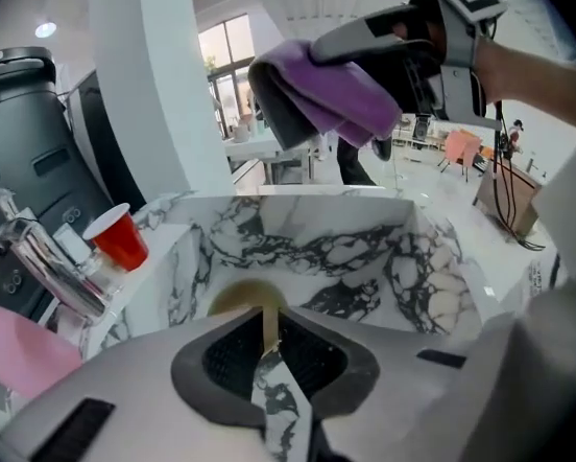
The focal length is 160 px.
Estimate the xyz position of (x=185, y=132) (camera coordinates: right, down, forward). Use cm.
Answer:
(-23.8, -23.6, 29.3)

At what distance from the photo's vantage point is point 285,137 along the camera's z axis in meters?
0.143

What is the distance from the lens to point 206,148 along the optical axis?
14.81 inches

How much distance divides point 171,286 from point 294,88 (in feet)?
0.938

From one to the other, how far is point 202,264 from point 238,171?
77.5cm

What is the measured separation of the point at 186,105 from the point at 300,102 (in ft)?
1.158

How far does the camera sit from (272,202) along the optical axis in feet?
0.691

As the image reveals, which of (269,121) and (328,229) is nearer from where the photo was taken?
(269,121)

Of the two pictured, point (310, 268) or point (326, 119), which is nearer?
point (326, 119)

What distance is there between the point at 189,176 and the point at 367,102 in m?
0.382

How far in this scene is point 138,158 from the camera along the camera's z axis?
29.9 cm

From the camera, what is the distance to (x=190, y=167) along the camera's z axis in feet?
1.085

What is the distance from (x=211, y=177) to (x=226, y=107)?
18.867ft

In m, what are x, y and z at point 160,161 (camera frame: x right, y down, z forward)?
(-0.310, -0.173, 0.299)

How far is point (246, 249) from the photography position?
0.271 metres

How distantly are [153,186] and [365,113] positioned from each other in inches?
20.25

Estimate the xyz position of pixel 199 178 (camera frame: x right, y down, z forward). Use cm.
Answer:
(-23.1, -14.1, 37.0)

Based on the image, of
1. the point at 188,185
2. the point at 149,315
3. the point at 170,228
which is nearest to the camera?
the point at 149,315

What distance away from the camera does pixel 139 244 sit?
0.159m

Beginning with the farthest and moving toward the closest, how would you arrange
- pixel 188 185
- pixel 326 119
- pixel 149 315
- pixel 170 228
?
1. pixel 188 185
2. pixel 170 228
3. pixel 149 315
4. pixel 326 119

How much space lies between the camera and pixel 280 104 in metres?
0.121

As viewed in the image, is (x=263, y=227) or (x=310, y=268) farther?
(x=310, y=268)

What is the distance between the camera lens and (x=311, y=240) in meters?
0.240
